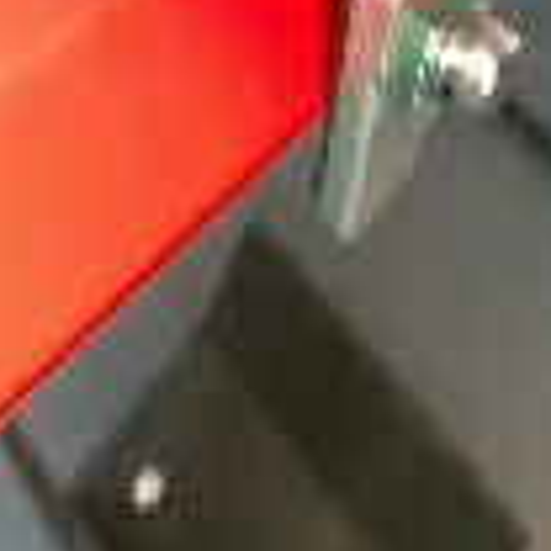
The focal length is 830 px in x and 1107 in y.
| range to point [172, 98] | 11.1 centimetres |
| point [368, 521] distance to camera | 28.9 centimetres |
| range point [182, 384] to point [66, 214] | 20.4 centimetres |
